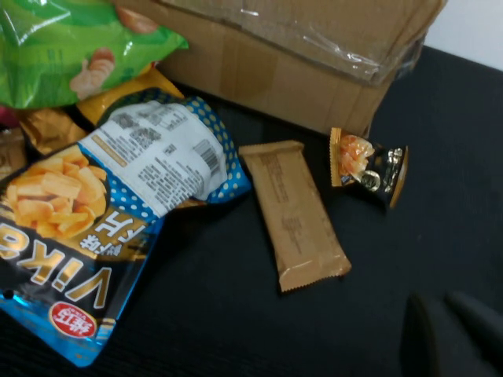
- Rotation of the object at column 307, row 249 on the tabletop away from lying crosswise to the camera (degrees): 73
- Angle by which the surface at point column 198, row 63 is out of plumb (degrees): 5
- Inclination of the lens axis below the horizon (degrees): 56
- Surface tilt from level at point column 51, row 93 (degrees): 80
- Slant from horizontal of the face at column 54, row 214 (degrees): 21
